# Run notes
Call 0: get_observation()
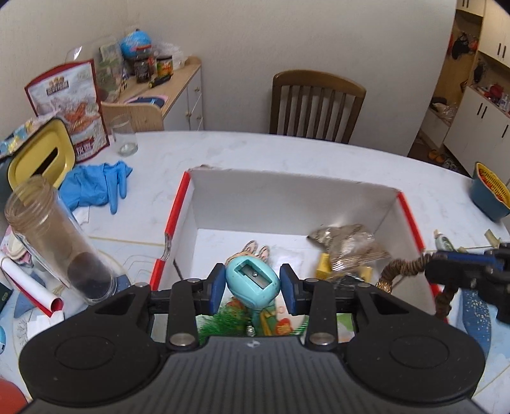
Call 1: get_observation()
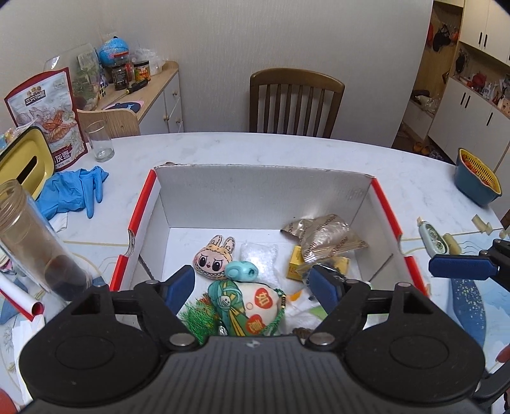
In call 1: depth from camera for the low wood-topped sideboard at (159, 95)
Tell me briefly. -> Looks like 0.676 meters.
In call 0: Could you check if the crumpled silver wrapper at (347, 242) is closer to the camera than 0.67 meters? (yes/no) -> yes
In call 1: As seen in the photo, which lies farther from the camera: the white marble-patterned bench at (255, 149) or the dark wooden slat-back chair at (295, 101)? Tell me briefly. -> The dark wooden slat-back chair, it's more distant.
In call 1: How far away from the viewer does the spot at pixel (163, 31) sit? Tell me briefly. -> 0.768 meters.
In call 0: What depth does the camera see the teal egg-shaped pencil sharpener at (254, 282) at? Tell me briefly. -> Maybe 0.142 meters.
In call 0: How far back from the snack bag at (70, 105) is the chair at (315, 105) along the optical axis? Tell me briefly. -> Approximately 0.713 meters.
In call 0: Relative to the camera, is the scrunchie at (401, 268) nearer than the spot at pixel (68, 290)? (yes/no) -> yes
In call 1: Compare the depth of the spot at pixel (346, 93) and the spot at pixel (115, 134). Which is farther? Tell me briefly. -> The spot at pixel (346, 93) is farther.
